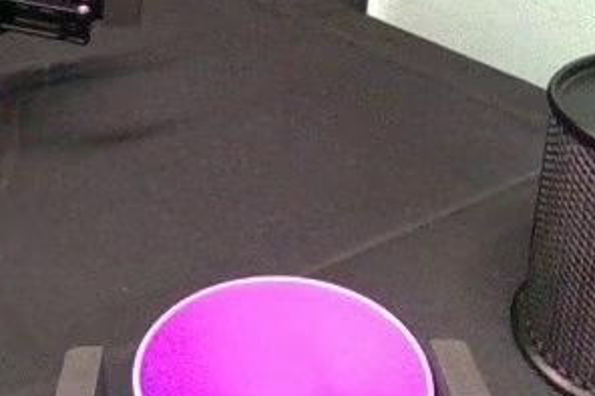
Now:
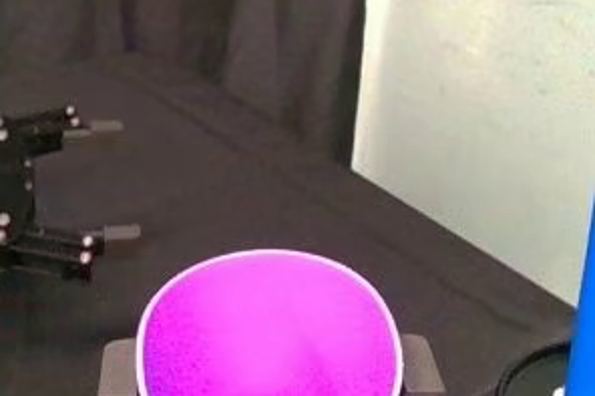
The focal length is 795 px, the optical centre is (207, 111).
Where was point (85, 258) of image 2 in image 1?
[83, 10]
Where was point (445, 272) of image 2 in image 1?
[469, 91]
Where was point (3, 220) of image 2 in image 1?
out of view
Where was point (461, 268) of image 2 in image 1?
[487, 87]
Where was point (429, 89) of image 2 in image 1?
out of view
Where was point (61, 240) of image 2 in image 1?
out of view
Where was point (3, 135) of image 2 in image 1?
out of view
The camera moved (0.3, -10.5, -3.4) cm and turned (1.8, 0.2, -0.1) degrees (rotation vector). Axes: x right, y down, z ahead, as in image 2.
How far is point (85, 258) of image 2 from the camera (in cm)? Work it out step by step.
Match in image 1: (83, 10)
Lens distortion: small
With the camera's turn undone = (83, 10) rotated by (-1.8, -0.2, 0.1) degrees = (81, 35)
Parallax in y = 35 - 258 = -223 px
Pixels from centre = 35 - 111 = -76 px
Depth = (focal length × move down - pixels from centre × move ahead) / parallax = (795 × (-10.5) - (-76) × (-3.4)) / (-223) = (-8347.5 - 258.4) / (-223) = -8605.9 / (-223) = 38.6 cm
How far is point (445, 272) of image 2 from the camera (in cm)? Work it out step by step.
Match in image 1: (469, 91)
Lens distortion: small
With the camera's turn undone = (469, 91) rotated by (-1.8, -0.2, 0.1) degrees = (466, 116)
Parallax in y = 116 - 272 = -156 px
Pixels from centre = 116 - 111 = 5 px
Depth = (focal length × move down - pixels from centre × move ahead) / parallax = (795 × (-10.5) - 5 × (-3.4)) / (-156) = (-8347.5 - (-17)) / (-156) = -8330.5 / (-156) = 53.4 cm
